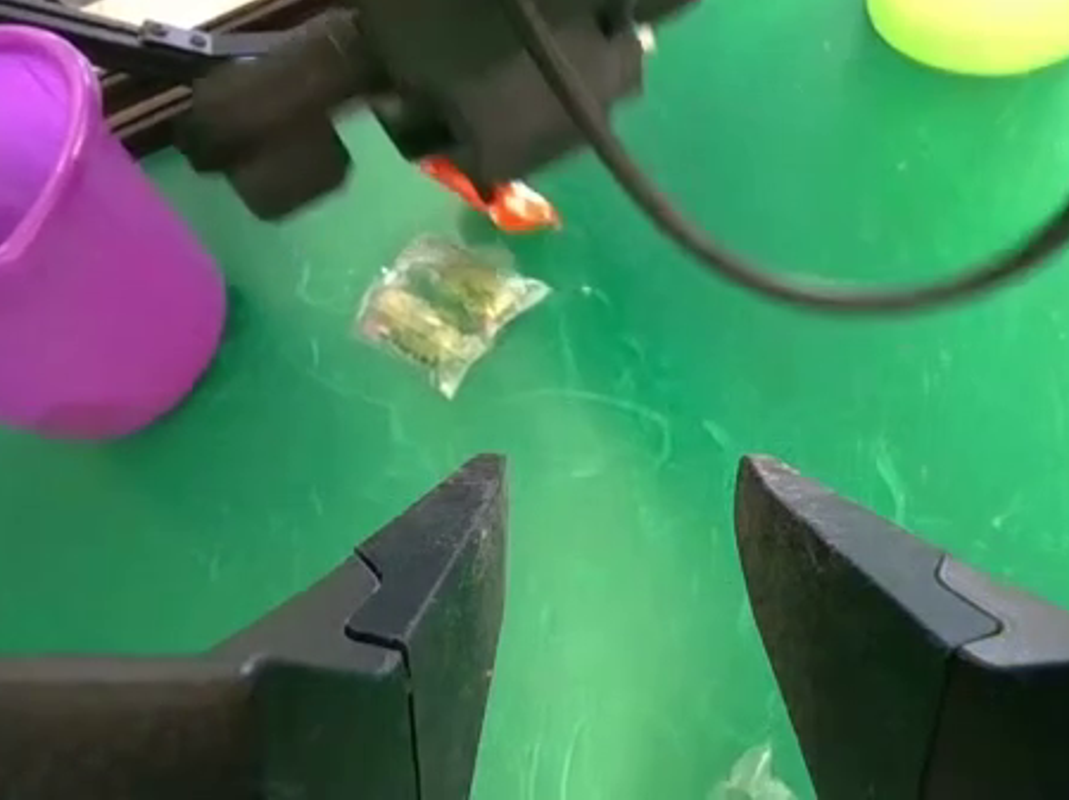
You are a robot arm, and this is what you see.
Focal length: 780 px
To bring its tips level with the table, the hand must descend 184 mm.
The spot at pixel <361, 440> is 0 mm above the table.
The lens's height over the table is 290 mm.
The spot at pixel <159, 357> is 38 mm above the table.
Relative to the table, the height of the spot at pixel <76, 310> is 91 mm.
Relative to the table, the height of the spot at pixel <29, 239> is 131 mm.
